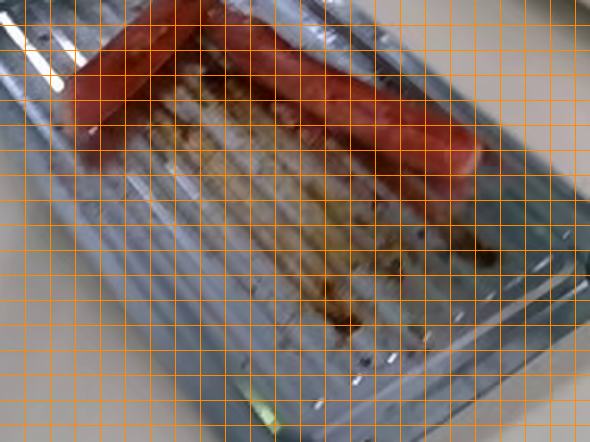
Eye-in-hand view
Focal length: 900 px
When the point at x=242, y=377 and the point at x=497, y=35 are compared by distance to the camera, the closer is the point at x=242, y=377.
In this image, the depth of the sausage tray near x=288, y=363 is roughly 24 centimetres.
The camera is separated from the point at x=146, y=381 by 24 centimetres.
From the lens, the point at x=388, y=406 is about 23 centimetres away.
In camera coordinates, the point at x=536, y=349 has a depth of 25 centimetres.
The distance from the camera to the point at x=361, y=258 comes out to 27 centimetres.
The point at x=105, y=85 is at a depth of 29 centimetres.
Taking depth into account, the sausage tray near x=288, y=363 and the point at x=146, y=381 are 4 centimetres apart.
